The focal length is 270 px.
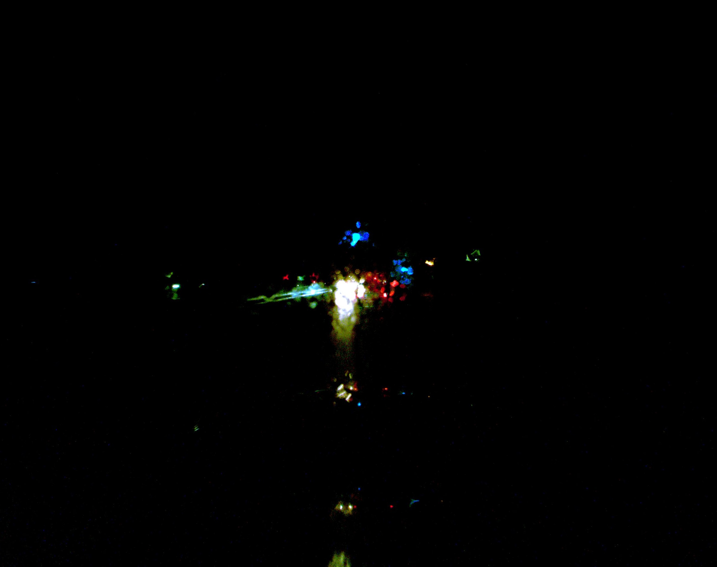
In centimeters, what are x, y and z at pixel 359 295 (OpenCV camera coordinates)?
(-20, 65, 1262)

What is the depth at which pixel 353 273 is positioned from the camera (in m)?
12.6

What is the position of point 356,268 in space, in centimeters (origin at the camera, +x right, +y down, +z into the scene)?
(-32, -64, 1270)

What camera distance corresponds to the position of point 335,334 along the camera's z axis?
26.2 feet

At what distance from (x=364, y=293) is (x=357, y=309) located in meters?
0.81

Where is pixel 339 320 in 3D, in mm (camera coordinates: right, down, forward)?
(-978, 1552, 10852)

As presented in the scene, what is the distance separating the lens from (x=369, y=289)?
12617 mm

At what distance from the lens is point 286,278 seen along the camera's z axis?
152 feet

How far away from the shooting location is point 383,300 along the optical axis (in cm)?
1256

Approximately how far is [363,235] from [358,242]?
2.77 feet

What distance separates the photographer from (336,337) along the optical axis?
756cm

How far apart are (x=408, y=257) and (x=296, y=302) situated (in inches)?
1127

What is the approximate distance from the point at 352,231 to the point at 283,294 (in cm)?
2723

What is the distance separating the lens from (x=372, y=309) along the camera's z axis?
12540 millimetres

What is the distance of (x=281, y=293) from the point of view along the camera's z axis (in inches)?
1810

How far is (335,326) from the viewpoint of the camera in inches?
366
